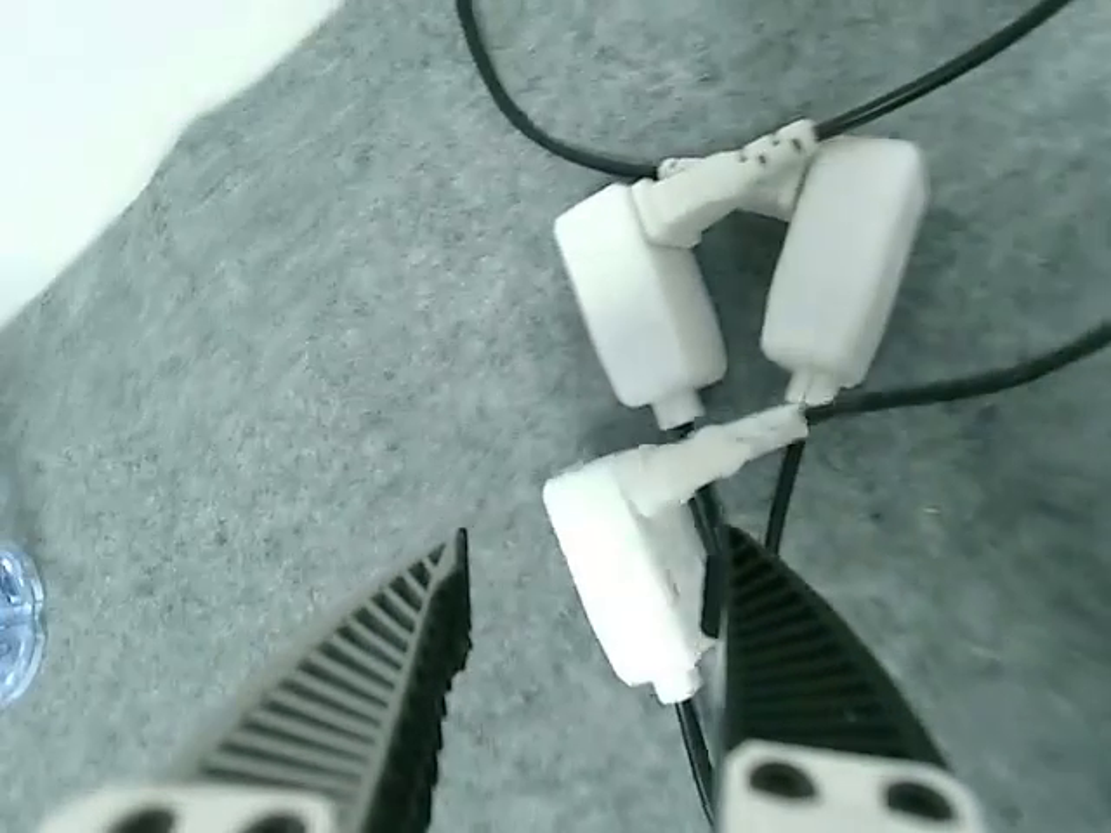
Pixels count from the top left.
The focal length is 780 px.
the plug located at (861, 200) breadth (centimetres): 3
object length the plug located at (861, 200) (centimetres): 6
